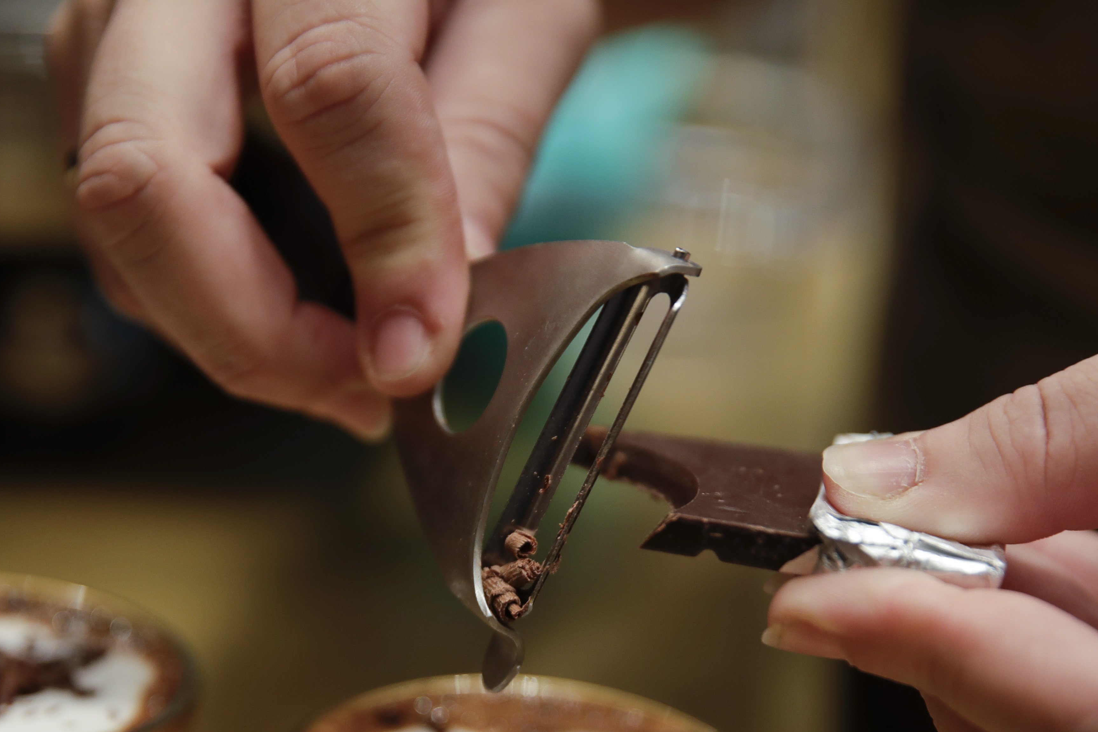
the silver foil wrapper distance from viewpoint (centimetres): 26.9
